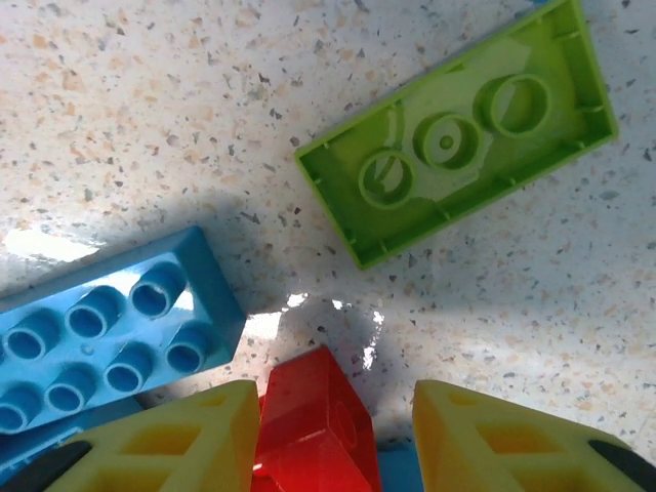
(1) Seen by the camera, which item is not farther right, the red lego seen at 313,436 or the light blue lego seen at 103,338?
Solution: The light blue lego
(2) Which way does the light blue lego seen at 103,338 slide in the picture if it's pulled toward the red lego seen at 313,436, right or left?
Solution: Right
